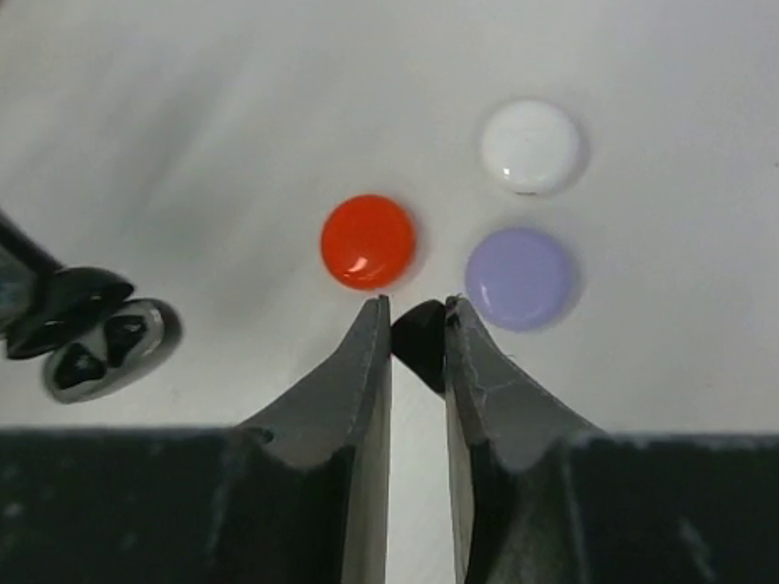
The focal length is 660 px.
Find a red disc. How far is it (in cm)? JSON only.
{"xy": [367, 235], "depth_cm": 32.4}
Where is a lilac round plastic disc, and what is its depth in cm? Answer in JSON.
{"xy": [520, 271], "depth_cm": 30.3}
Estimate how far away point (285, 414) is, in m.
0.08
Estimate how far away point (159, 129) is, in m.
0.39
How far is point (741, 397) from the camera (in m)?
0.29
